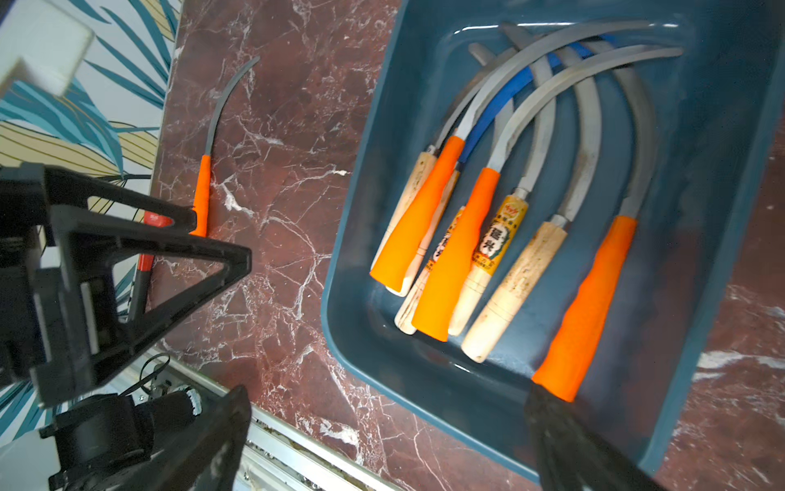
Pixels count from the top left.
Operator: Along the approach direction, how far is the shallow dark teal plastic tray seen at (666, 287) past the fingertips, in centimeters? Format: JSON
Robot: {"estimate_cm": 9.3}
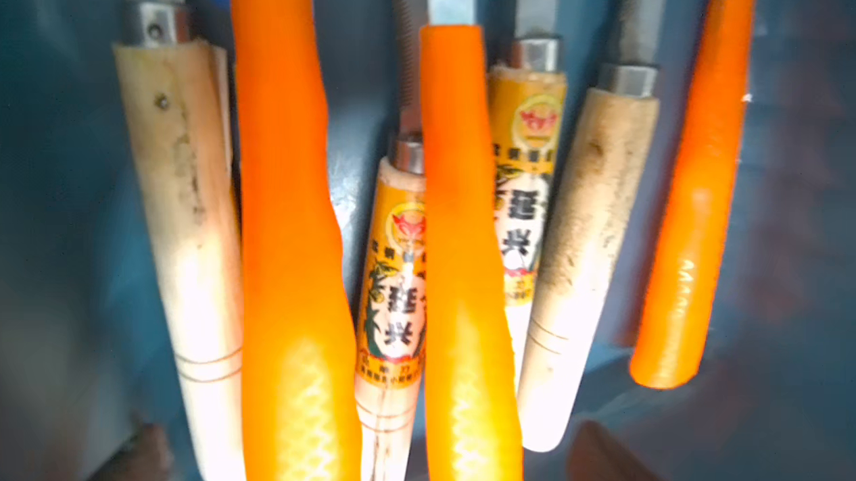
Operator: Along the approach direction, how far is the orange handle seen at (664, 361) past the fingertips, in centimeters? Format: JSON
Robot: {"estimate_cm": 7.3}
